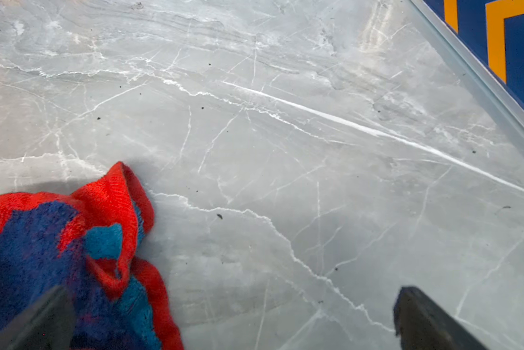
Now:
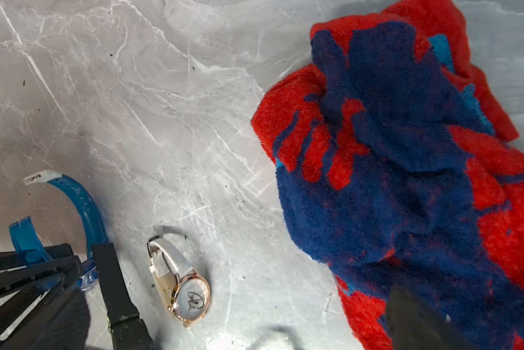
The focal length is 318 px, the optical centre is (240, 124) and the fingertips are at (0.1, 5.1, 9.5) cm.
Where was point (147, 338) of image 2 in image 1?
out of view
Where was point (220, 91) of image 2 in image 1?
out of view
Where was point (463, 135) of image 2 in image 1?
out of view
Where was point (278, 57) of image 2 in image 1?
out of view
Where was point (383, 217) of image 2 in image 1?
out of view
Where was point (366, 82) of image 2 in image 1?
out of view
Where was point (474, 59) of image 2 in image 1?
[157, 255]
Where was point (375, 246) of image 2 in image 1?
out of view
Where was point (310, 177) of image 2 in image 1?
out of view
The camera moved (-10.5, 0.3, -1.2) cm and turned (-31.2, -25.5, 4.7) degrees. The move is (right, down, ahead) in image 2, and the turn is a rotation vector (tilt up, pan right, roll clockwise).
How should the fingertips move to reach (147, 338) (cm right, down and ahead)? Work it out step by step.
Match in image 1: out of view, so can't triangulate
Estimated depth ≈ 25.0 cm
Right of the camera ≈ -7.3 cm
Down from the camera ≈ 15.8 cm
From the fingertips = (right, down, depth) − fingertips = (-7.3, 15.8, 25.0) − (0.1, 5.1, 9.5) = (-7.4, 10.7, 15.5) cm
Between the fingers? no
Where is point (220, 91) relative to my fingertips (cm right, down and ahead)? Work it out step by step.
Match in image 1: out of view, so can't triangulate
Estimated depth ≈ 27.1 cm
Right of the camera ≈ -1.7 cm
Down from the camera ≈ -2.6 cm
From the fingertips = (right, down, depth) − fingertips = (-1.7, -2.6, 27.1) − (0.1, 5.1, 9.5) = (-1.8, -7.7, 17.6) cm
Between the fingers? no
